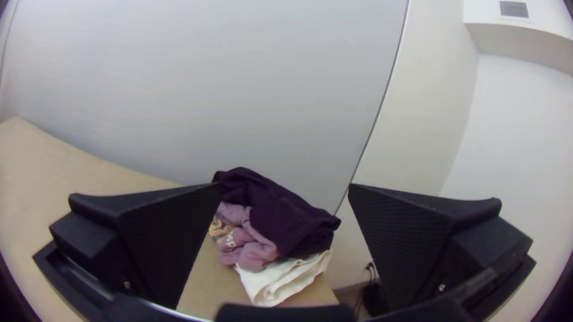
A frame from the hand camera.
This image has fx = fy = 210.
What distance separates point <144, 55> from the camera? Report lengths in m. About 0.441 meters.
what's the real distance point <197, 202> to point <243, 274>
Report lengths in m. About 0.281 meters.
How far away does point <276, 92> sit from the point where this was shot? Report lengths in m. About 0.602 meters.
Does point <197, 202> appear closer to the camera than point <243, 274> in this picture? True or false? True.
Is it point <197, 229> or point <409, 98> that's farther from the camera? Point <409, 98>.
